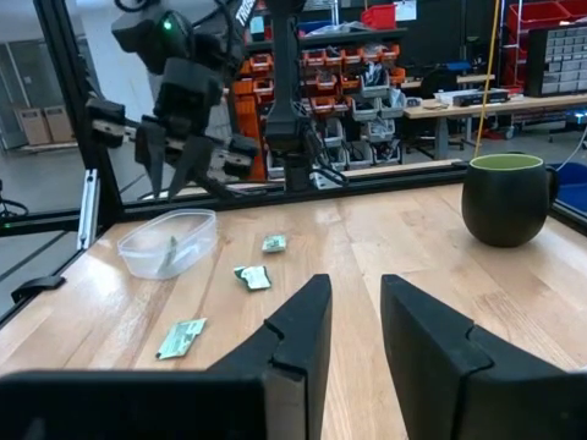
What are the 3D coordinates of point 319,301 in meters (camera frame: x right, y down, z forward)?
(0.006, 0.018, 0.086)

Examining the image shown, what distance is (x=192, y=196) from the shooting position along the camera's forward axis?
0.80 metres

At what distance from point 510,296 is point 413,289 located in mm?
363

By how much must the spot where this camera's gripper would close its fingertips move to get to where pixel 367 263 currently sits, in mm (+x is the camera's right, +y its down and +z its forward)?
(78, 36, 391)

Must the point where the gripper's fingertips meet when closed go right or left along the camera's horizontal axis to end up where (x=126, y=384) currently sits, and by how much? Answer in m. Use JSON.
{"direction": "left", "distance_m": 0.031}

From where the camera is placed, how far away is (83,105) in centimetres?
69.1

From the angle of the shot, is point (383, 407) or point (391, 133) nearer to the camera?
point (383, 407)

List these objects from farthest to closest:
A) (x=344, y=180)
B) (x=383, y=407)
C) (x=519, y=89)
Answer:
(x=519, y=89) → (x=344, y=180) → (x=383, y=407)

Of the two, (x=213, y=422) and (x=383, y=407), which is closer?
(x=213, y=422)

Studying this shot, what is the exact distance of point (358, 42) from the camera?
2.26 m

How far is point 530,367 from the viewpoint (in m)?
0.06

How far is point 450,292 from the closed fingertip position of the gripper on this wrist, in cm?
34.8

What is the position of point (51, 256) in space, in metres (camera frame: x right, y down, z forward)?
(-1.724, 0.259, 2.916)

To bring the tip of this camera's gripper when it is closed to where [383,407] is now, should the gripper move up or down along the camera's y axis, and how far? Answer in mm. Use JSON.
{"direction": "down", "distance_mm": 121}

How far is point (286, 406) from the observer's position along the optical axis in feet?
0.14

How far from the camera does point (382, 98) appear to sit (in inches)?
91.24

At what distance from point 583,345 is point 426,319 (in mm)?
339

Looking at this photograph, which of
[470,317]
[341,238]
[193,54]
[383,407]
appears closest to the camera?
[383,407]

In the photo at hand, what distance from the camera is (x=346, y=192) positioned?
0.76 metres

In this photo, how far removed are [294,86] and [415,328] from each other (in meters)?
0.67

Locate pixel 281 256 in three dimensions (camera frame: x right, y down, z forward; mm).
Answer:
(-15, 50, 550)

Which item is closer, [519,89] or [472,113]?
[472,113]

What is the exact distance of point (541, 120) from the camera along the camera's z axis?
4236 millimetres

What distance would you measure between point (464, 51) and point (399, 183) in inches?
157.60

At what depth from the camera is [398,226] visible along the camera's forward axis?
0.59m

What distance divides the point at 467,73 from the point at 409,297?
163.17 inches

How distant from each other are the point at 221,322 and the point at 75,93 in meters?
0.51
